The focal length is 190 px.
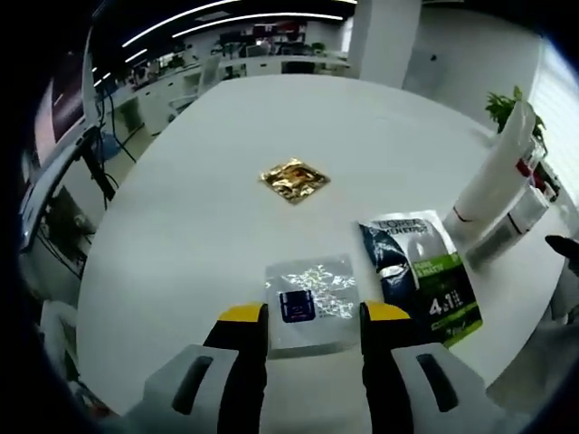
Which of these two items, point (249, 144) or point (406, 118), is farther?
point (406, 118)

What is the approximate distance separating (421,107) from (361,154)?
0.64 meters

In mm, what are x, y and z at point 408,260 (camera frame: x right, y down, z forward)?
(97, 37, 165)

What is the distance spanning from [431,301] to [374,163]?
20.7 centimetres

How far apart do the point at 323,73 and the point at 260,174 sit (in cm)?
333.2

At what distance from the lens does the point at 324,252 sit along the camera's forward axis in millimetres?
172

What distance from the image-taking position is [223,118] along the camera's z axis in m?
0.35

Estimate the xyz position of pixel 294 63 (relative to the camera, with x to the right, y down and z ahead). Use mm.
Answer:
(-220, -2523, 2252)

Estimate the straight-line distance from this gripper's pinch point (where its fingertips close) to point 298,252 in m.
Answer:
0.05

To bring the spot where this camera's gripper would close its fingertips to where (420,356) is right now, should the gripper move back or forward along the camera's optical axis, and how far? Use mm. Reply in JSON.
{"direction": "back", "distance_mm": 72}

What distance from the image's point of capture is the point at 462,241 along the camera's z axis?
0.19m

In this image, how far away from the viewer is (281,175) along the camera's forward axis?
23.4 cm

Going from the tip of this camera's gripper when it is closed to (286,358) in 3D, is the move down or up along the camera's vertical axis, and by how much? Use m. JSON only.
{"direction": "down", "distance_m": 0.050}

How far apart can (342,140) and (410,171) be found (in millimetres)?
124

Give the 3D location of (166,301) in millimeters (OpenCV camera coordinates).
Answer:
(-130, 72, 128)

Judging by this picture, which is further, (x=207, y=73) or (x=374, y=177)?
(x=207, y=73)

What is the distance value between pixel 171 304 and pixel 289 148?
0.25 metres

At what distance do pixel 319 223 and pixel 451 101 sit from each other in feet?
9.82

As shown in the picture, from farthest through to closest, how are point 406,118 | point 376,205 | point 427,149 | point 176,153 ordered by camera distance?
1. point 406,118
2. point 427,149
3. point 176,153
4. point 376,205

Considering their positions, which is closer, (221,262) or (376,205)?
(221,262)

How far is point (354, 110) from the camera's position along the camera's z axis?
0.41 m

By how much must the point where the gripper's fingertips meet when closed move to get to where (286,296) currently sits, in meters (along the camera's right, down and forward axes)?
(-0.013, 0.001, 0.002)

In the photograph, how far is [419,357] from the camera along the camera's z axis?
0.05 metres

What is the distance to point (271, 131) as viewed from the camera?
0.31m

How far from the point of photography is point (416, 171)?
268 mm

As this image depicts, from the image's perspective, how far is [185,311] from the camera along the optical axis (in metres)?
0.13

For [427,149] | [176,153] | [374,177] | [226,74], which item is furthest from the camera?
[226,74]
